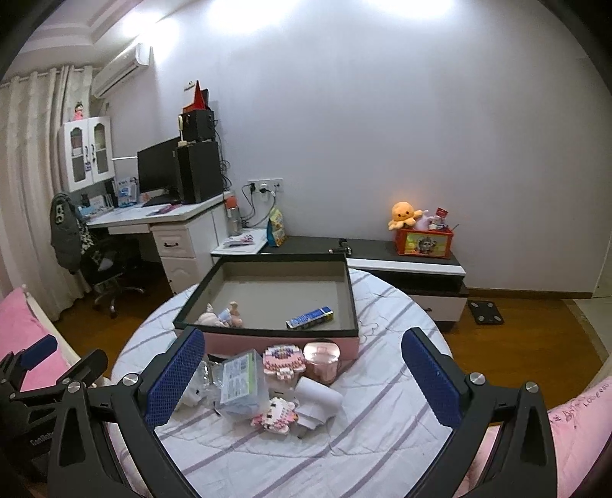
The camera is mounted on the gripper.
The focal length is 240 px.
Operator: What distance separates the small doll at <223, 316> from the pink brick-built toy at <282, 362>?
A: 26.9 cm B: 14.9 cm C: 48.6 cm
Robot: B
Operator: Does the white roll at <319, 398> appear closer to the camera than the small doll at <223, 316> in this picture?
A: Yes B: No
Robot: A
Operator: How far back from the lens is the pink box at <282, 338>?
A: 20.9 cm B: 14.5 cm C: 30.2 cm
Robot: C
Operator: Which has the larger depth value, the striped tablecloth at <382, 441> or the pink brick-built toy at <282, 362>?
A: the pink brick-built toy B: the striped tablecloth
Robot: A
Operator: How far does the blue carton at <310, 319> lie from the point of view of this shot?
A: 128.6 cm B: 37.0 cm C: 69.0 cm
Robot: B
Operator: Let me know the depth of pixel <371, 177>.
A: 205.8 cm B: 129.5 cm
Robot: B
